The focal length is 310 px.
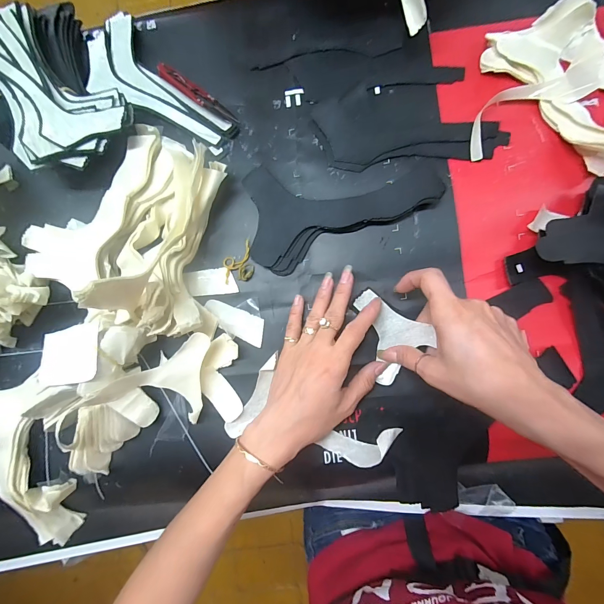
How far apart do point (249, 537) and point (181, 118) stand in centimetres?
120.9

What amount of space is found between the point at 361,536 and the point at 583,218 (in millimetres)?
419

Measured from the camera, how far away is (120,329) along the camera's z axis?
0.289 metres

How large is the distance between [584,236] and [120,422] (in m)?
0.471

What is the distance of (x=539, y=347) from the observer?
1.001 ft

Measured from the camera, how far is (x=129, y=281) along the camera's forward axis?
0.246 m

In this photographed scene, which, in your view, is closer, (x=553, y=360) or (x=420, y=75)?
(x=553, y=360)

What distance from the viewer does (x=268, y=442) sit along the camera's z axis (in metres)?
0.269

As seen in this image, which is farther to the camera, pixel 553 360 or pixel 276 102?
pixel 276 102

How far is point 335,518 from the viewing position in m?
0.400

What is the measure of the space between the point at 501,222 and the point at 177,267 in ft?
1.078

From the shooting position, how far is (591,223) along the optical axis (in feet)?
0.944

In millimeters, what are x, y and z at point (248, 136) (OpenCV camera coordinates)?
(-57, -178, 335)

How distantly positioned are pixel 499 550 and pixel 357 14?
1.937 ft

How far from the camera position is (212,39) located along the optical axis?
343 mm

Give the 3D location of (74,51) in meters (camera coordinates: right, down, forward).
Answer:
(-0.248, -0.274, 0.341)

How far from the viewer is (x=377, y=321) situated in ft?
1.028

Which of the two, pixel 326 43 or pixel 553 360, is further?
pixel 326 43

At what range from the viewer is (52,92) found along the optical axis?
307 millimetres

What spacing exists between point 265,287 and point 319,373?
10.7 centimetres

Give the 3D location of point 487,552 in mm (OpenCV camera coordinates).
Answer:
(195, 265, 329)
